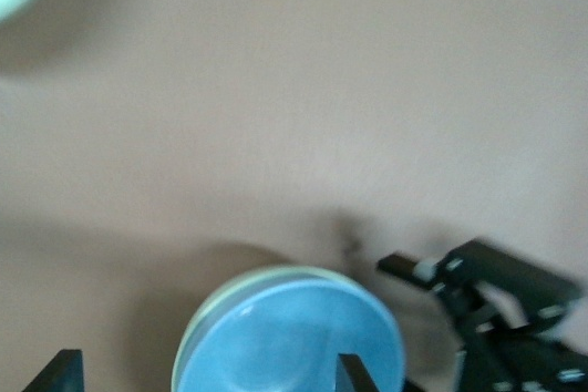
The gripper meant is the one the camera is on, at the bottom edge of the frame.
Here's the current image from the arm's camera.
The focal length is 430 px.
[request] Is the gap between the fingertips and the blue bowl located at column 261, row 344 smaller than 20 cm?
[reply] yep
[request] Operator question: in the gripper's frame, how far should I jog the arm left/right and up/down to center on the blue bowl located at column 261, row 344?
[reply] right 2.6 cm / down 3.2 cm
